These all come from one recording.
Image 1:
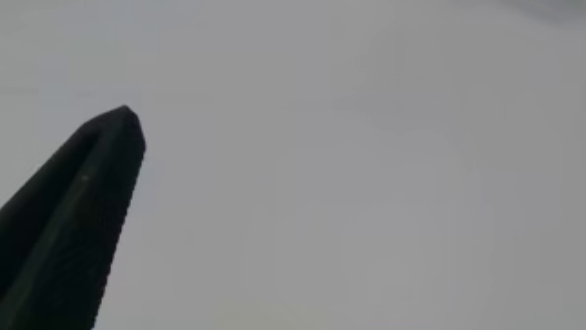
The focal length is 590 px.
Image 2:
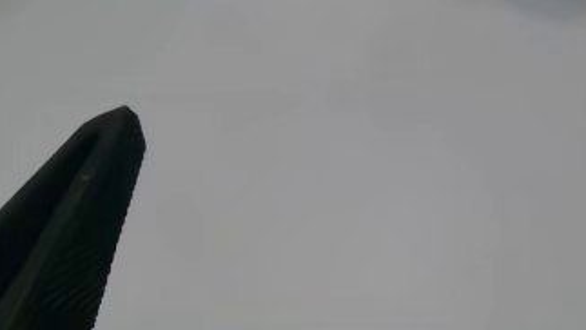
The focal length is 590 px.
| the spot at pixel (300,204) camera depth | 12 inches |
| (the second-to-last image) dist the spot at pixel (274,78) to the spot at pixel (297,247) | 5 inches |
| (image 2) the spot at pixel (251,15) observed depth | 17 inches |
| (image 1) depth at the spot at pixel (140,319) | 10 inches |
